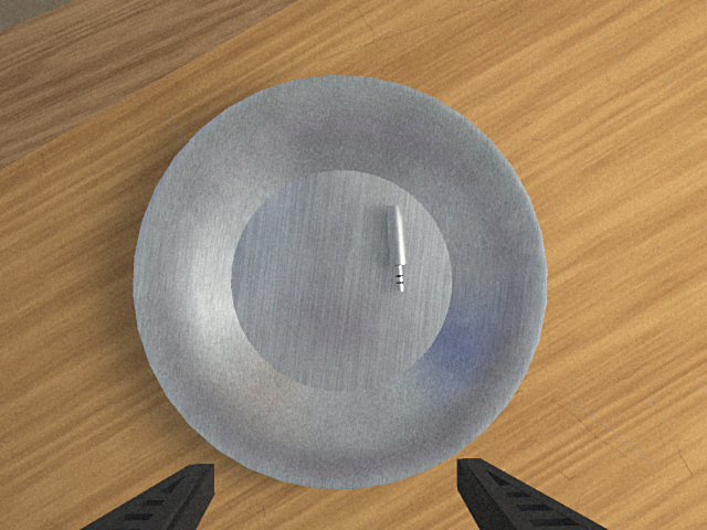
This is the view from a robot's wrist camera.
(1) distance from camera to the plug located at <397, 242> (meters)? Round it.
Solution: About 0.27 metres.
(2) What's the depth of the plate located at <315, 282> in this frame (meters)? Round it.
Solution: About 0.28 metres.
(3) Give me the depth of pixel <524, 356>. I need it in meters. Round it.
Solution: About 0.26 metres.
